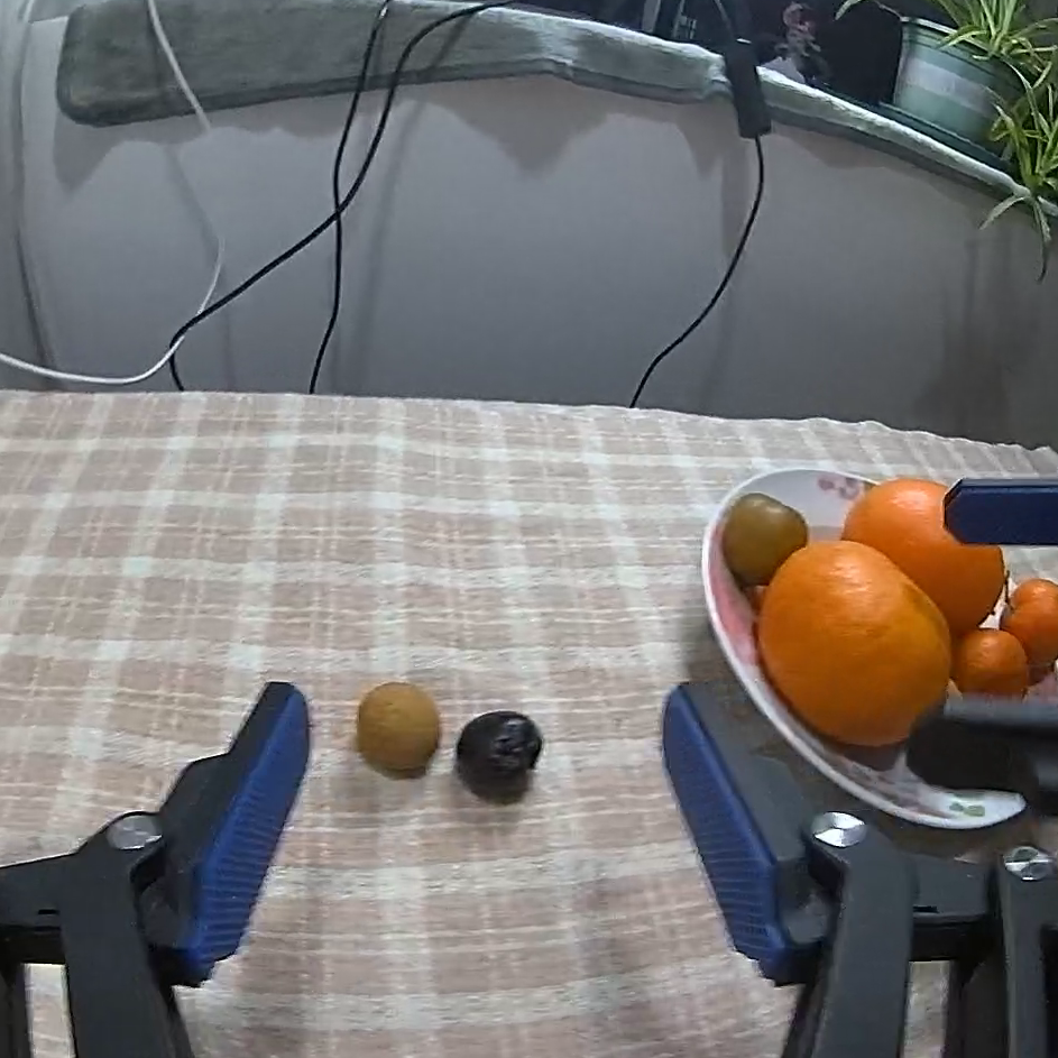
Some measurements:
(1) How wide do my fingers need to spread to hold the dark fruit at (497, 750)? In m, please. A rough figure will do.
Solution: 0.02
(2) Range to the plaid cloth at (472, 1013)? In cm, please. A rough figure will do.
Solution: 14
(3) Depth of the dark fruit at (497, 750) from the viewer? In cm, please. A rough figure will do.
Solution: 19
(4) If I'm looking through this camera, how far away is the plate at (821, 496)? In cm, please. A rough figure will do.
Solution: 29
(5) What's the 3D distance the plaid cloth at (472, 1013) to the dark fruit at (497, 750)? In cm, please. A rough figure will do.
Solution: 8
